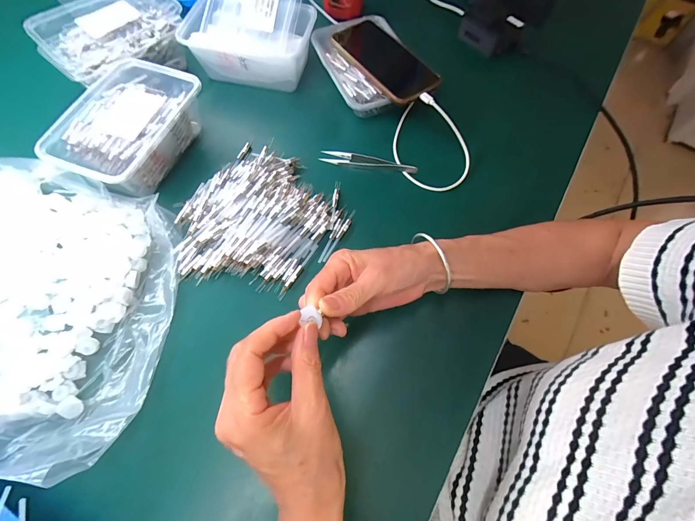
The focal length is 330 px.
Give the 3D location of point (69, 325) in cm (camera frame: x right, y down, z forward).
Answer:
(-28.3, 6.6, 33.7)

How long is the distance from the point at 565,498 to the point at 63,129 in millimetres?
585

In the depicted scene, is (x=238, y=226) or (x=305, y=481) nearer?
(x=305, y=481)

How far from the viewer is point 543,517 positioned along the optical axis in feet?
0.73

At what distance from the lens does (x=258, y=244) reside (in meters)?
0.36

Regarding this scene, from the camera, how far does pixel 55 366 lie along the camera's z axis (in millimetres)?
319

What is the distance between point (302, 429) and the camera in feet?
0.66

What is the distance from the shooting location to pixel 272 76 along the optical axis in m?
0.47

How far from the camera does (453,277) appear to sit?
1.047 feet

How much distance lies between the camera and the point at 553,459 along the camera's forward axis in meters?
0.24

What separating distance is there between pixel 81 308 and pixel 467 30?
65.3cm

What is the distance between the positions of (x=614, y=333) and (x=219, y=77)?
1328 millimetres

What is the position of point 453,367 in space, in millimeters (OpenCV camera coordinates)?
(109, 111, 343)

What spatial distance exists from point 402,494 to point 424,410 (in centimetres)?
7.4

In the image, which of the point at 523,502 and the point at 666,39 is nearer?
the point at 523,502

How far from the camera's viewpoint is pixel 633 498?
189 mm

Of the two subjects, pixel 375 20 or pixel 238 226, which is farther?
pixel 375 20

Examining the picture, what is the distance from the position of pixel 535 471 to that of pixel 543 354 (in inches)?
42.79

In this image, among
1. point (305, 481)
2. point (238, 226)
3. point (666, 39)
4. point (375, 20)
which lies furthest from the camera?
point (666, 39)

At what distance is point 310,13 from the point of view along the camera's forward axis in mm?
471

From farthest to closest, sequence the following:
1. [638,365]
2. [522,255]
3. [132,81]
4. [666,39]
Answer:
[666,39]
[132,81]
[522,255]
[638,365]

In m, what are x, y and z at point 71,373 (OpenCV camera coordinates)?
(-0.266, 0.109, 0.319)

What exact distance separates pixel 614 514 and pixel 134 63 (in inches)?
24.86
